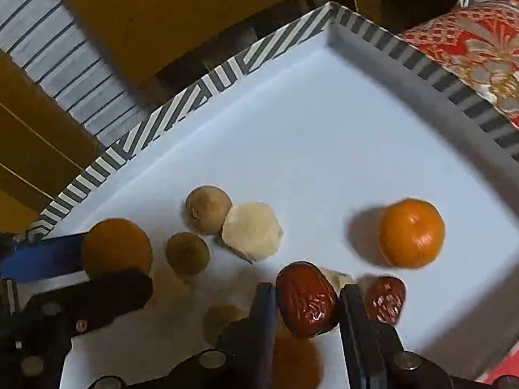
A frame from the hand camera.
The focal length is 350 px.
Which direction would be a mistaken instruction for sliding from the pale peeled fruit seen at (251, 231) over to the orange seen at (410, 231) in this image, left or right? Left
If a robot that mixes up left and right were told to grab the one on the left in this view, which of the pale peeled fruit seen at (251, 231) or the orange seen at (410, 231) would it grab? The orange
